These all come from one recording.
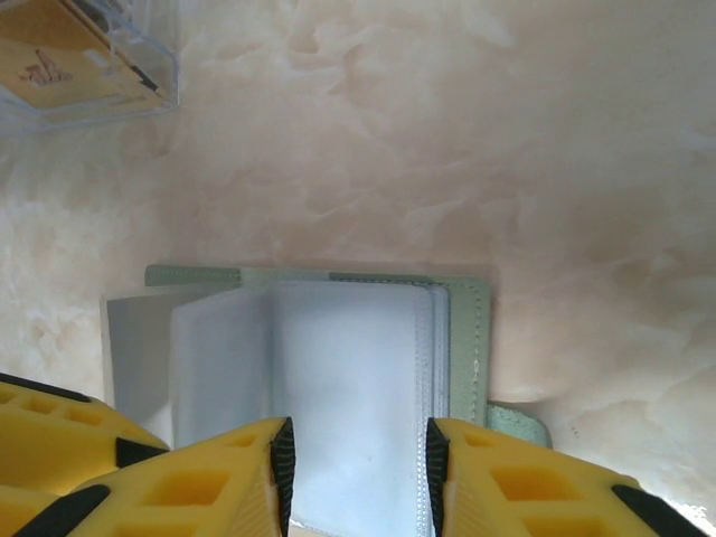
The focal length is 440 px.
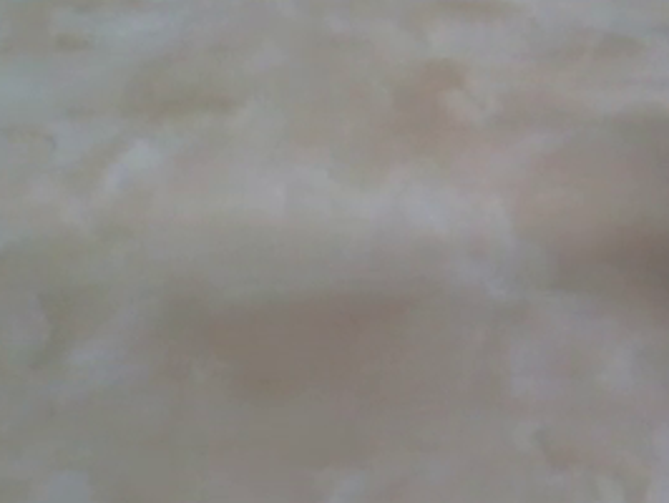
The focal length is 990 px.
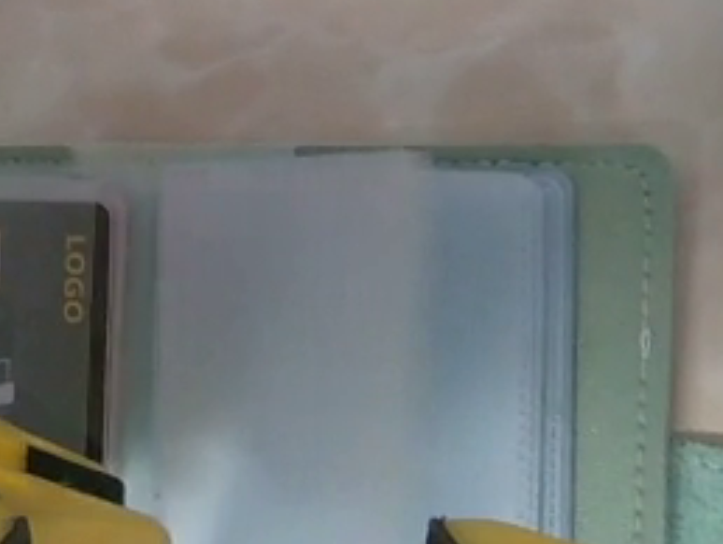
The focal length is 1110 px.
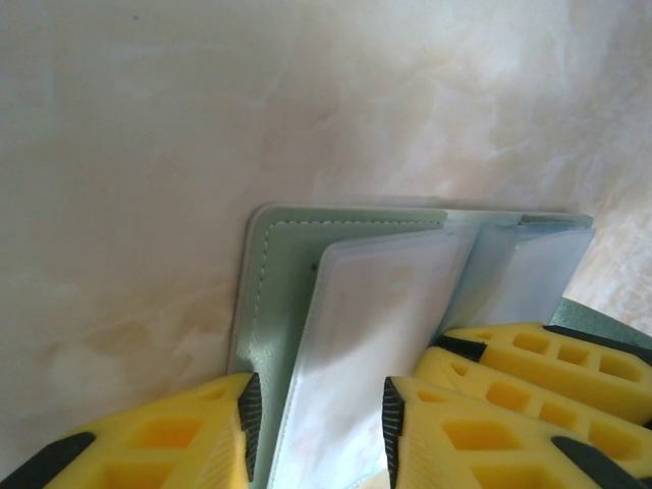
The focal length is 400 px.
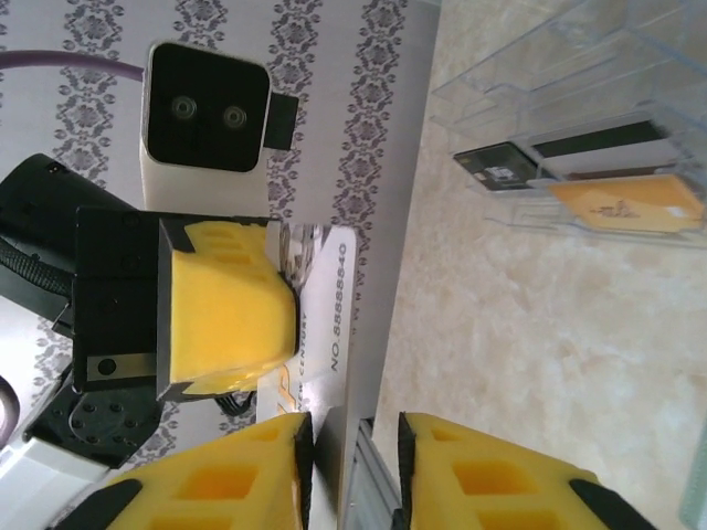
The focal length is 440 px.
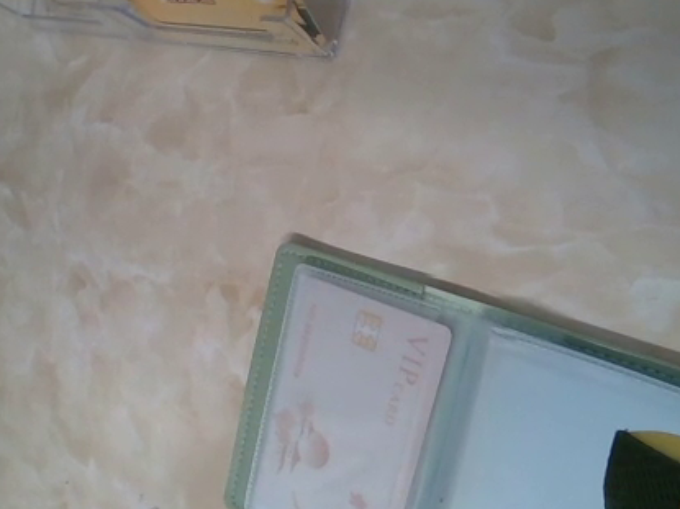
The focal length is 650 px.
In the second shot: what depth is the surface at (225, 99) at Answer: around 10.1 inches
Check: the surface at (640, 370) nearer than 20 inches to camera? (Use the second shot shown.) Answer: yes
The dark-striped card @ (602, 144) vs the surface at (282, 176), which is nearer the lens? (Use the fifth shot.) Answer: the dark-striped card @ (602, 144)
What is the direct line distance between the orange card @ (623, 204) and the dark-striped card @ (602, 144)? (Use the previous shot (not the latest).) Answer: around 1.6 inches
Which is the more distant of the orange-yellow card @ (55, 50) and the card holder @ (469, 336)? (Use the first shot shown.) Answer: the orange-yellow card
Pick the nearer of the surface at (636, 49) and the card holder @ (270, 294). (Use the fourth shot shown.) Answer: the card holder @ (270, 294)
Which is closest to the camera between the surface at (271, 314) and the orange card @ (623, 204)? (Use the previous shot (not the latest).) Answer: the surface at (271, 314)
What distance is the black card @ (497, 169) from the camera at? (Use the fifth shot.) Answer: around 13.1 inches
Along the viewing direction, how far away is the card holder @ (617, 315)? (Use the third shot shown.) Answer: around 6.5 inches
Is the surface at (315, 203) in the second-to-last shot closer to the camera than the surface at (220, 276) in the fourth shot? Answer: no
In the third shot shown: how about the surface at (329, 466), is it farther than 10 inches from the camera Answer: no
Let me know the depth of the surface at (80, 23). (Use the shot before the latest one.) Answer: around 23.0 inches
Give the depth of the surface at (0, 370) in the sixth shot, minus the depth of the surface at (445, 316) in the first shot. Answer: 7.7 inches
